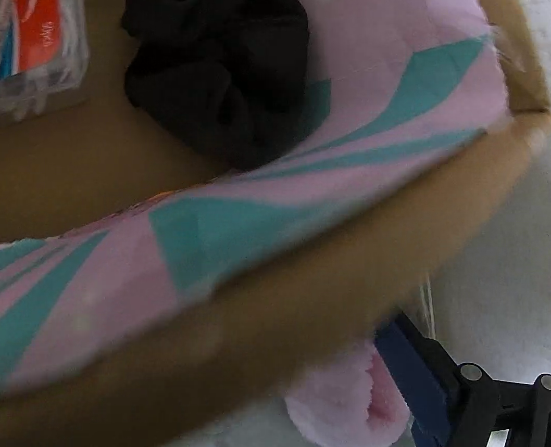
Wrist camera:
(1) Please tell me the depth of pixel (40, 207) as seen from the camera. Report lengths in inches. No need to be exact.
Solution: It's 4 inches away.
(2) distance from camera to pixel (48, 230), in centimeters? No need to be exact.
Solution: Looks like 10 centimeters.
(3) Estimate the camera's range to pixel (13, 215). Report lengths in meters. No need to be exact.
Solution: Approximately 0.09 meters.
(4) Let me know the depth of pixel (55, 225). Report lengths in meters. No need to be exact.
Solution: About 0.10 meters from the camera.
